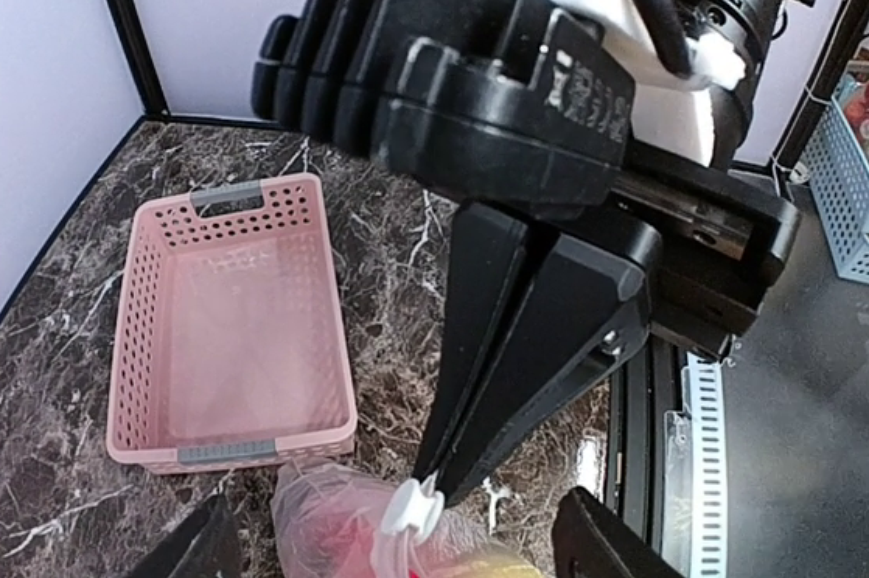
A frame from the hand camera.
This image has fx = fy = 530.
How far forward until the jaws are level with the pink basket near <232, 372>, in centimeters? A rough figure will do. 34 cm
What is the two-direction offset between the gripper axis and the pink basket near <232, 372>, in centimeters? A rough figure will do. left 16 cm; down 24 cm
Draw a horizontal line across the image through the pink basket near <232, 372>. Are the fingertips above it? no
